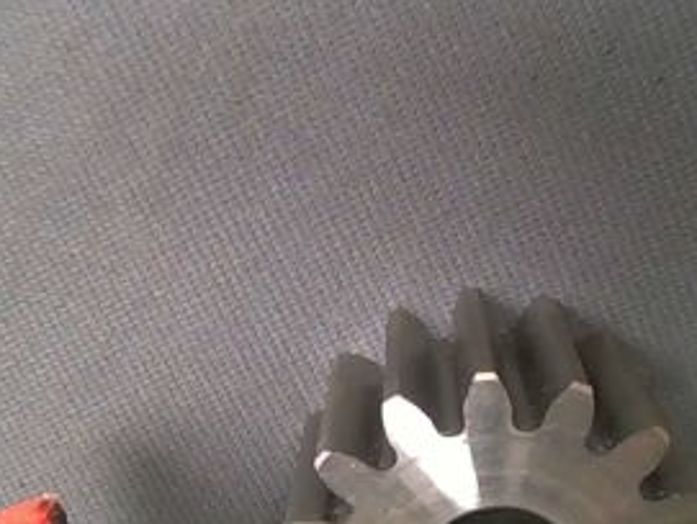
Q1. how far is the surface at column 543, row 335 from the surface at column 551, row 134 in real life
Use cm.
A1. My estimate is 2.2 cm.

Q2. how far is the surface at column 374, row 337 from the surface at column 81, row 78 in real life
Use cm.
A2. My estimate is 4.3 cm.

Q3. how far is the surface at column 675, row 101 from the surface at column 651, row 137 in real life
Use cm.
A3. My estimate is 0.5 cm.

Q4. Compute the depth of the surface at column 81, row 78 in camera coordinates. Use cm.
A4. The surface at column 81, row 78 sits about 10.6 cm away.

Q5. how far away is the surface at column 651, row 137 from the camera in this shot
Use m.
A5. The surface at column 651, row 137 sits about 0.108 m away.

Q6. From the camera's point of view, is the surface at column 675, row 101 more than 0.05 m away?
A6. yes

